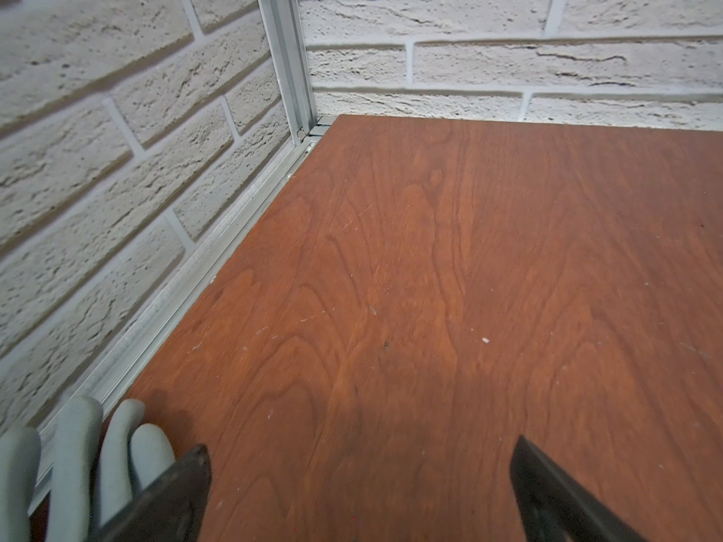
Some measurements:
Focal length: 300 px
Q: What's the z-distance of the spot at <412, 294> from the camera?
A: About 213 mm
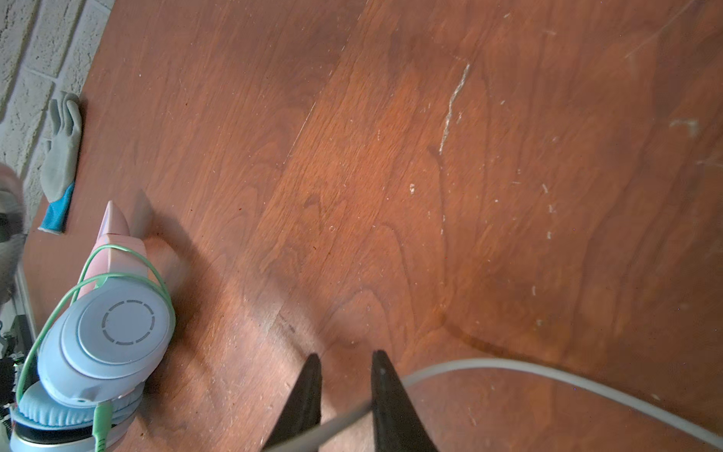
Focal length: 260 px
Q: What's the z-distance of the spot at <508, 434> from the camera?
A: About 131 mm
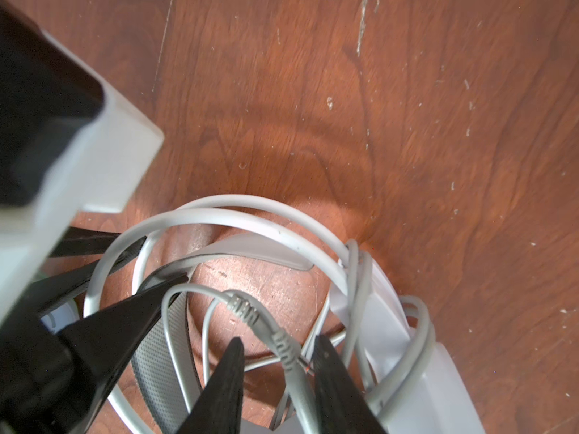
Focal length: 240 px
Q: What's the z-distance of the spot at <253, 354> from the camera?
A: About 189 mm
